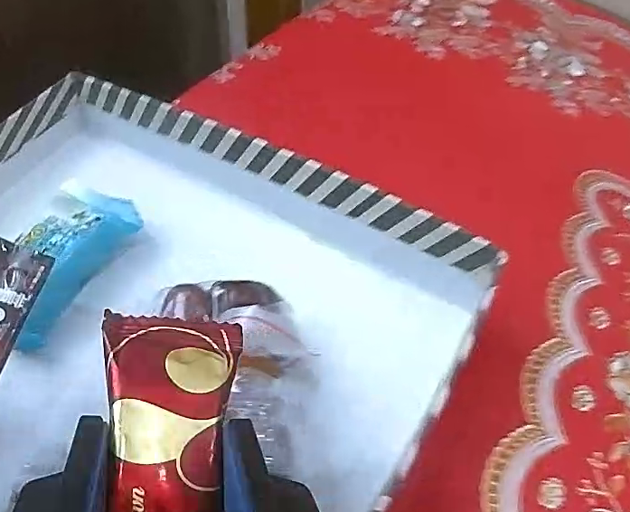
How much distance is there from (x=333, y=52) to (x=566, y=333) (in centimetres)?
23.3

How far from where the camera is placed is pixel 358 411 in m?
0.19

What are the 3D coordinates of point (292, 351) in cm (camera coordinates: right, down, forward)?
(-0.7, 3.1, 17.9)

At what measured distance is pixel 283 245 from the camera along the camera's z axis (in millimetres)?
238

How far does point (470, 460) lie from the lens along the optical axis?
0.19 m

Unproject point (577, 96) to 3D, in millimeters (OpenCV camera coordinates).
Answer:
(197, -115, 364)

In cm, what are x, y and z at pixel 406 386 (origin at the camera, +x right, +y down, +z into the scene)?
(3.5, 4.7, 20.1)

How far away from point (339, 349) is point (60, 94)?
18.6 centimetres

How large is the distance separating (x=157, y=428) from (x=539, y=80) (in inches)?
14.41

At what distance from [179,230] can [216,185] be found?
0.095 feet

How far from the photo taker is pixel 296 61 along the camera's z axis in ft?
1.14

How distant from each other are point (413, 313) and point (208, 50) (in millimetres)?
566

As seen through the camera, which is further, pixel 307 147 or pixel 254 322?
pixel 307 147

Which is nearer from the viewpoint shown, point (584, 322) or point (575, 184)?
point (584, 322)

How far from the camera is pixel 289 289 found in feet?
0.74

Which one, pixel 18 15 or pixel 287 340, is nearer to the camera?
pixel 287 340

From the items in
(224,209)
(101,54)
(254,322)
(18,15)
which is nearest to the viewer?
(254,322)

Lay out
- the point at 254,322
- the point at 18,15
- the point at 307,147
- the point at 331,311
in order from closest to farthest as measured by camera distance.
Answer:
the point at 254,322, the point at 331,311, the point at 307,147, the point at 18,15

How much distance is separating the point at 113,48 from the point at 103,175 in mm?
333

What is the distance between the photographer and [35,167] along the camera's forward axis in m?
0.25

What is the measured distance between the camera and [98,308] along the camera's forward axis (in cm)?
20.8

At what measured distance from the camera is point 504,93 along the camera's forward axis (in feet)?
1.15

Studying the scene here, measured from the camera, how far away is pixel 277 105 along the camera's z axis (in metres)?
0.31
